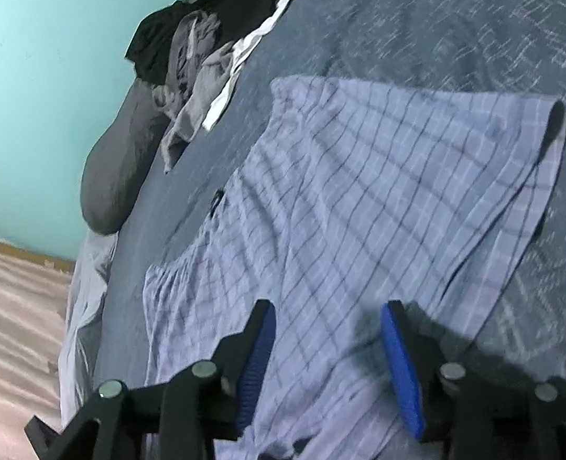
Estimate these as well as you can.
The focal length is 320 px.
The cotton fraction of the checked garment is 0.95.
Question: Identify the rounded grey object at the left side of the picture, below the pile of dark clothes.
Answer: It is a grey pillow.

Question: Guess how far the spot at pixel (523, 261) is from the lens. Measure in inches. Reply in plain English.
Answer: The distance between the lens and the spot at pixel (523, 261) is 3.4 inches.

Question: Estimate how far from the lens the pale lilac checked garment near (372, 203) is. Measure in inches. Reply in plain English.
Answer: The depth at the pale lilac checked garment near (372, 203) is 6.1 inches.

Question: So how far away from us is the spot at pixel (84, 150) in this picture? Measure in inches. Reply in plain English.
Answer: The estimated depth of the spot at pixel (84, 150) from the camera is 50.7 inches.

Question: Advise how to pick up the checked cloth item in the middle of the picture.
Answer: Pinch a raised fold of the fabric gently and lift it slowly so that it doesn't snag or drag the bedding.

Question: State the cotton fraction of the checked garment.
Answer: The cotton fraction of the checked garment is 0.95.

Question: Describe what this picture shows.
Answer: A gripper with blue-lined fingers is held over a pale checked garment spread on a grey bed, with a pillow and other clothes further back.

